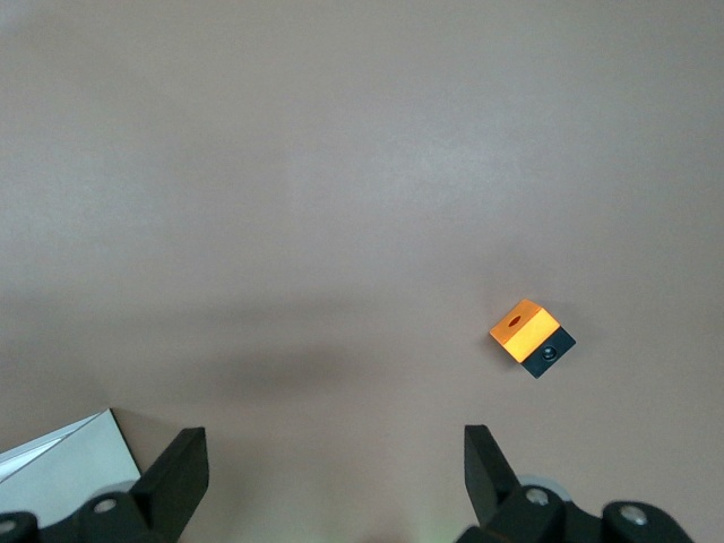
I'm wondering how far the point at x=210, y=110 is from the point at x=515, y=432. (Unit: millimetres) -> Straight line: 647 mm.
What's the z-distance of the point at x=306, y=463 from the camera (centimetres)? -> 67.2 cm or so.
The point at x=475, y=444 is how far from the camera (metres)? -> About 0.133 m from the camera.
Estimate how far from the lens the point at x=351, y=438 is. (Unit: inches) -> The point at x=351, y=438 sits about 26.2 in away.
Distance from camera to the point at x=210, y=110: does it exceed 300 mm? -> yes
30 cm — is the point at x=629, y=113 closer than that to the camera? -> no
